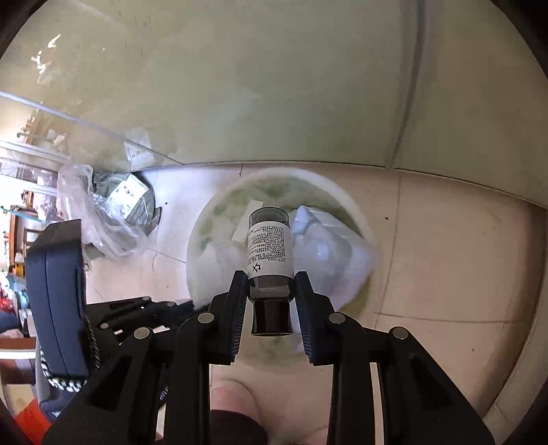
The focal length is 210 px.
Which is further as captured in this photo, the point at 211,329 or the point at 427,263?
the point at 427,263

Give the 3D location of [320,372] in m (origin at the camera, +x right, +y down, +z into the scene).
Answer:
(0.088, 0.245, 0.285)

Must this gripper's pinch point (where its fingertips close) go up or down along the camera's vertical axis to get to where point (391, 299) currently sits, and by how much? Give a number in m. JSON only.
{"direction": "down", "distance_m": 0.065}

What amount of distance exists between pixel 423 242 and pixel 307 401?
336mm

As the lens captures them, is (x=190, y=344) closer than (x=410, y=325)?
Yes

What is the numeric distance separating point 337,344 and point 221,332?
0.045 meters

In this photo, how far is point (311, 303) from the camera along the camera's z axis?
0.295ft

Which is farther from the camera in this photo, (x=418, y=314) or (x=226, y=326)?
(x=418, y=314)

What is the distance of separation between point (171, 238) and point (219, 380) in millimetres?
330

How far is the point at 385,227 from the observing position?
0.261m

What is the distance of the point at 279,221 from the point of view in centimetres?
12.7

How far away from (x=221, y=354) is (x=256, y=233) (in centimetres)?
7.2

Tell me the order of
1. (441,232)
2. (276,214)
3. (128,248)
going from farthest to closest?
(128,248)
(441,232)
(276,214)

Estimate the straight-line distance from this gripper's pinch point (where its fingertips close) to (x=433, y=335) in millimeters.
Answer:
284

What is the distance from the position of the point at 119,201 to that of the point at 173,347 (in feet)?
1.577

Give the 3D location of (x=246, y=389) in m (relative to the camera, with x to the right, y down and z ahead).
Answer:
(-0.043, 0.326, 0.329)

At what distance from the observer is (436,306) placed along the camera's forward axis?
213 mm

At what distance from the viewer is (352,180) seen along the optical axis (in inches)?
11.21

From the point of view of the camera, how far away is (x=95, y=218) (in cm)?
36.1

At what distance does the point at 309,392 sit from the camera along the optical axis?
286 mm

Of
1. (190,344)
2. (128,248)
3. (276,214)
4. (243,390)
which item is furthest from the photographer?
(128,248)

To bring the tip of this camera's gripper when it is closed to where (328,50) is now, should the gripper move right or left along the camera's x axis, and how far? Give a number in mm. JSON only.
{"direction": "right", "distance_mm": 26}

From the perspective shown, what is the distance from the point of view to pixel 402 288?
240 mm

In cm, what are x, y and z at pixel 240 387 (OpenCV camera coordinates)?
(-5.4, 32.1, 32.9)

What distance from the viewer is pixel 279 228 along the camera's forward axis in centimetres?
12.2

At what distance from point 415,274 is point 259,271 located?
9.68 inches

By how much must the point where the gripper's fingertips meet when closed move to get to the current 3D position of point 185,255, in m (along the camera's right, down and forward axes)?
(-0.171, 0.023, 0.278)
